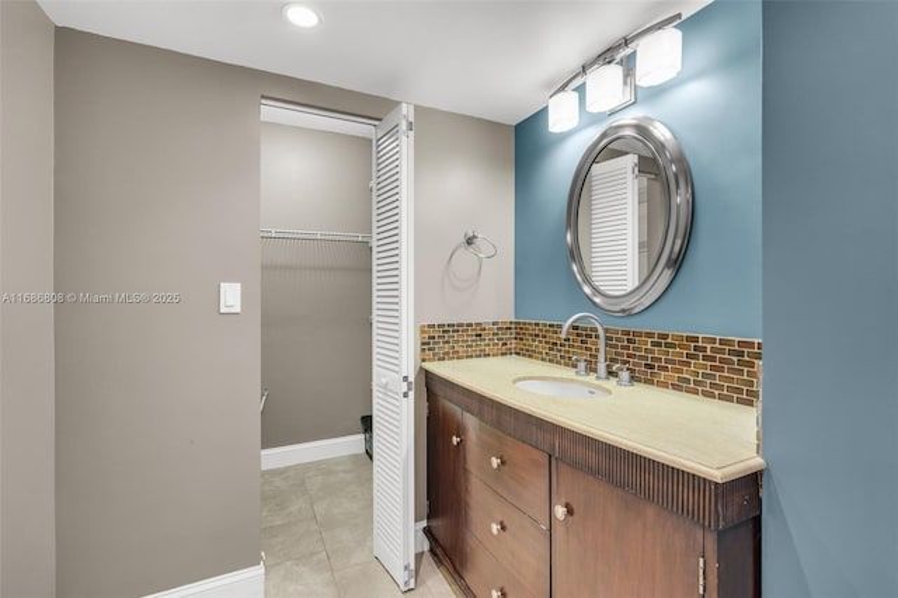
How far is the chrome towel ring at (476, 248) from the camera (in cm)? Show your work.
Edges: (463, 237), (496, 255)
Actual size ≈ 20.9 cm
Size in the image = √((496 − 463)² + (255 − 237)²) = 38 px
Focal length ≈ 410 px
Depth = focal length × actual size / size in the image = 410 × 20.9 / 38 = 225.5 cm
